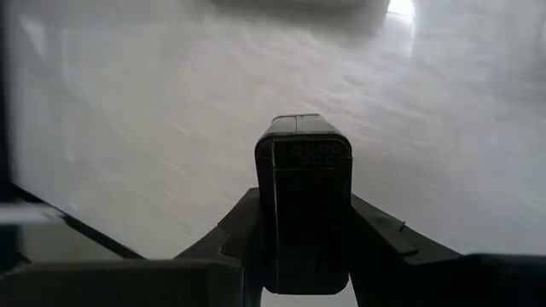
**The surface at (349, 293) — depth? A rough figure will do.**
268 mm.

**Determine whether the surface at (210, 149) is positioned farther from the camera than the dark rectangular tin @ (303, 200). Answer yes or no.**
Yes.

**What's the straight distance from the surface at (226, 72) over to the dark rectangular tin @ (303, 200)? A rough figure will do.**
218 mm.

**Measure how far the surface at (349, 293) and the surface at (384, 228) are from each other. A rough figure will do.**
231 mm.

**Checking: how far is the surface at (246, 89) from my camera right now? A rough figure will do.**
267 mm.

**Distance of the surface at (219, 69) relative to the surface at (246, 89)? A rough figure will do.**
36 mm.

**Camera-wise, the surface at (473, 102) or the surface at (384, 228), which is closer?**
The surface at (384, 228).

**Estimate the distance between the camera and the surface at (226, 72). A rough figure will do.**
273 mm.

